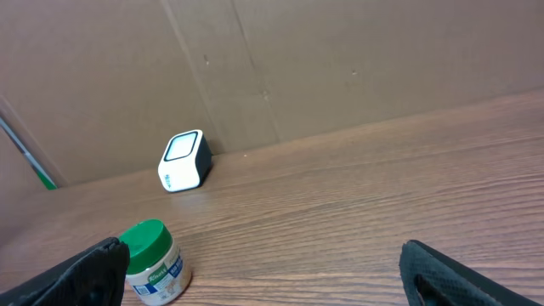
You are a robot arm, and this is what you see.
> How close are the fingertips to the jar, distance-wise? Report lengths in mm.
Around 264 mm
